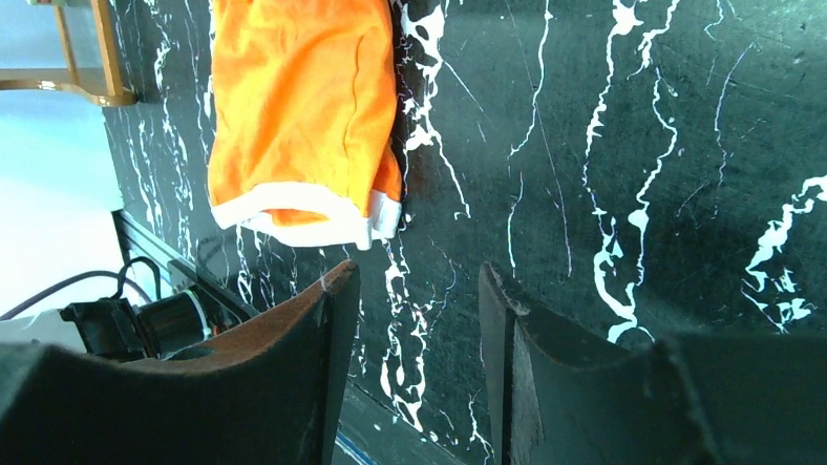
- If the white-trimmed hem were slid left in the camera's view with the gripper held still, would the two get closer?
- No.
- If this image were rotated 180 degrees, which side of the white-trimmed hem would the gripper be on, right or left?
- Left.
